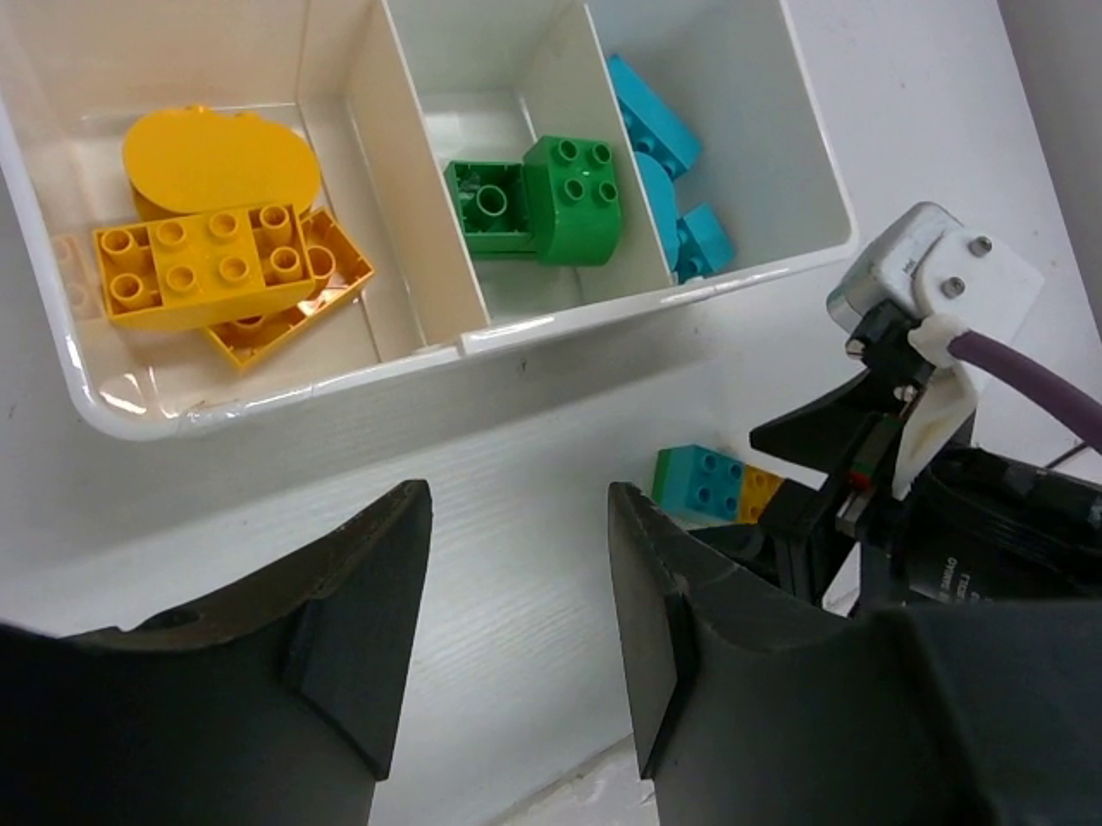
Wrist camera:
Query: Relative to the cyan lego near 698,480, is the white plastic tray near 400,86 up or down in the image?
Result: Up.
Query: In relation to the green lego cube near 572,188, is the white plastic tray near 400,86 right or left in the image?
Result: Left.
Query: Imagine someone sliding the cyan lego near 698,480 over to the white plastic tray near 400,86. Right or left, in the image?
Result: Left.
Query: Looking at the gripper camera image, is the green lego cube near 572,188 narrower than 2 centimetres? Yes or no?
Result: No.
Query: Suppose the fingers open to 3 centimetres. Is the cyan lego near 698,480 narrow enough to slip between them? Yes or no?
Result: No.
